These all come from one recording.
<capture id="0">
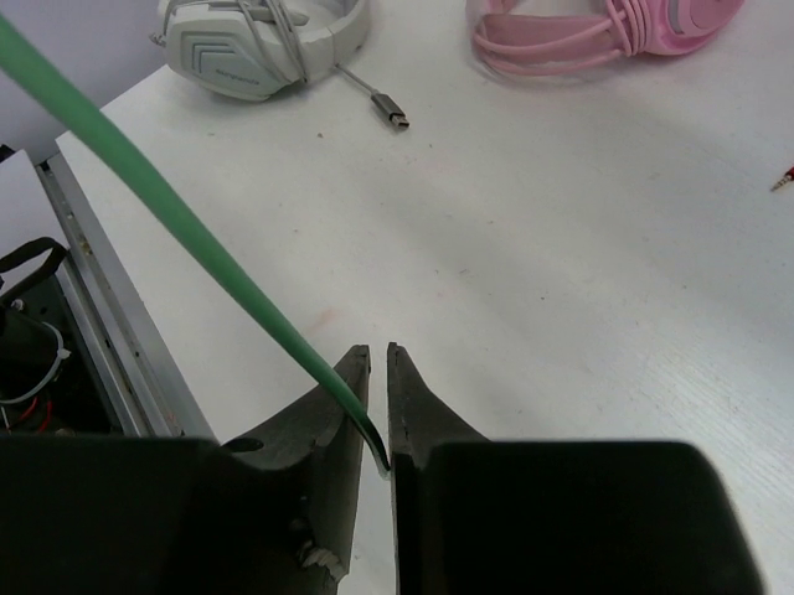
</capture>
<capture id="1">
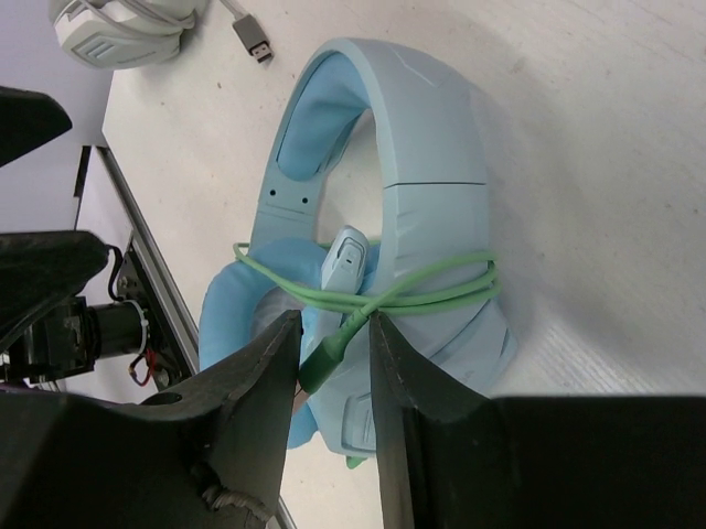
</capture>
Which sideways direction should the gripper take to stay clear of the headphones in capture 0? Left
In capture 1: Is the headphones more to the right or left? Left
